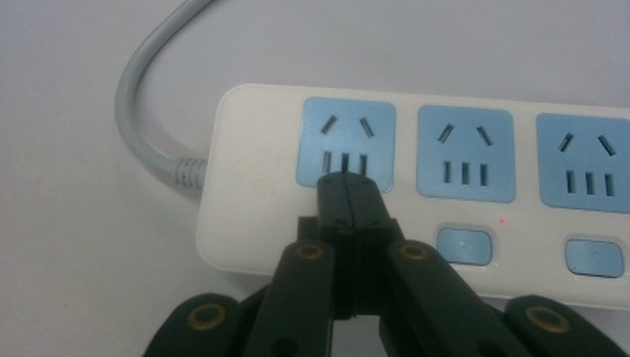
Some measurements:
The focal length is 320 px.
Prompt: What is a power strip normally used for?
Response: It is used to supply electricity to several devices from one wall outlet.

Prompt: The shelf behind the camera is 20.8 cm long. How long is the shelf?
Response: The shelf is 20.8 cm long.

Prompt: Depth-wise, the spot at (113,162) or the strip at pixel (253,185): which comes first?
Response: strip at pixel (253,185)

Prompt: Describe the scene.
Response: A white power strip with blue socket panels lies on a plain, pale surface, with a grey cable coming out of its left end. A dark gripper reaches in from the bottom of the photo, in front of the strip.

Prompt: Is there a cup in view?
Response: No, there is no cup in view.

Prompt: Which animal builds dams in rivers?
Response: The beaver

